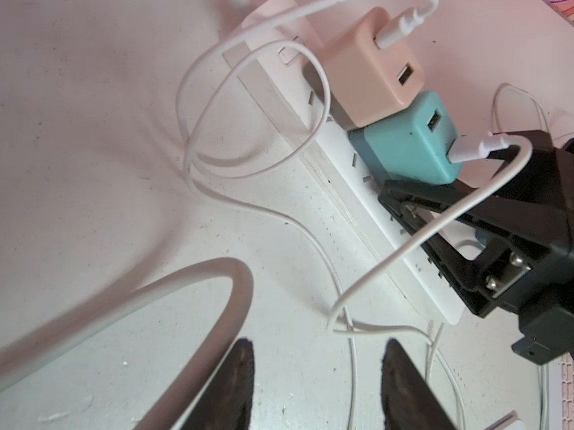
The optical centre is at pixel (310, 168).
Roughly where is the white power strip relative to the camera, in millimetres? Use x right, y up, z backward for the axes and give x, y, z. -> (21, -9, -187)
